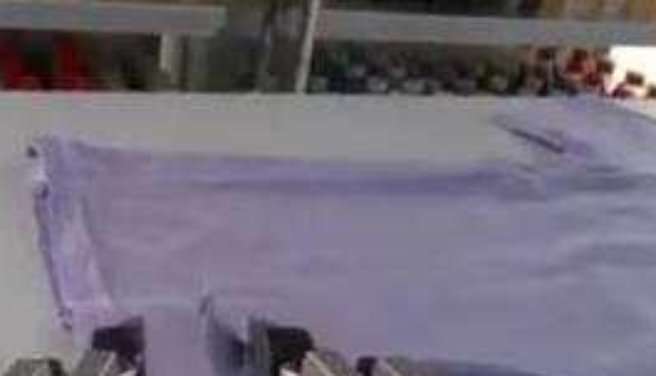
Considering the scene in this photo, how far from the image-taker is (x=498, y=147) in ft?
1.863

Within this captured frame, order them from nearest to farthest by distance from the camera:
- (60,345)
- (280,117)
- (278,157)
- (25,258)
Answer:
(60,345)
(25,258)
(278,157)
(280,117)

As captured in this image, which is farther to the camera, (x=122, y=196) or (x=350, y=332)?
(x=122, y=196)

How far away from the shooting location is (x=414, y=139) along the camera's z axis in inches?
21.45

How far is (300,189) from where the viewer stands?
0.438 m

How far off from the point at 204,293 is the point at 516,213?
0.685 ft

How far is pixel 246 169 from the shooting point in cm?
43.8

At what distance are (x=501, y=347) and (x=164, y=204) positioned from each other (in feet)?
0.531

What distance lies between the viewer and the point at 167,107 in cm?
50.6

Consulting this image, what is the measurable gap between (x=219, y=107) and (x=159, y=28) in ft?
1.798

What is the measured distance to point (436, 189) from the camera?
476mm

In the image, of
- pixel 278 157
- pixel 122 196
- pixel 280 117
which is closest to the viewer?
pixel 122 196

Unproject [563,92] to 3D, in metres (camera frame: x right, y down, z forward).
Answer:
(0.390, -0.165, 1.503)

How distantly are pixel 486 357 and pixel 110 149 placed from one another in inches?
8.34

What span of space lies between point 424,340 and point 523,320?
5.5 centimetres

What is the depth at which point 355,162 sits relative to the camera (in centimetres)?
47.5

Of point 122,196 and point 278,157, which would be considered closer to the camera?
point 122,196

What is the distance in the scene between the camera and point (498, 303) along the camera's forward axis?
0.382 metres

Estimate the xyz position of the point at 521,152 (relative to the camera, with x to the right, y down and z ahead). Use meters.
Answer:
(0.121, -0.024, 0.568)

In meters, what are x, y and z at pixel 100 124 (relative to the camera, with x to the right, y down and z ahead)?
(-0.132, -0.036, 0.461)

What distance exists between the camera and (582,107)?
68.0 cm

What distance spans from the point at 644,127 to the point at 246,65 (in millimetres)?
508

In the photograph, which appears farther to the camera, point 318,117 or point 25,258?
point 318,117
